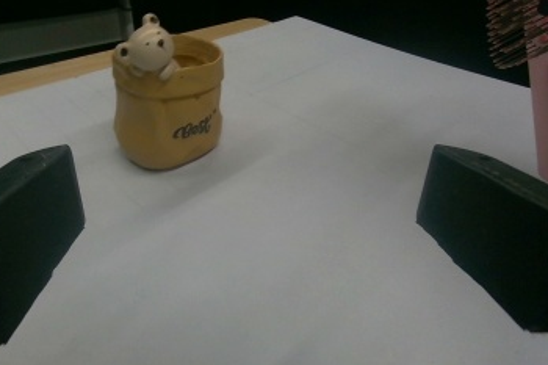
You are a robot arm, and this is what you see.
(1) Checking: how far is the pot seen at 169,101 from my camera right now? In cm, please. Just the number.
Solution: 22.4
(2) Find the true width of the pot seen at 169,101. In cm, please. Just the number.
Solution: 7.2
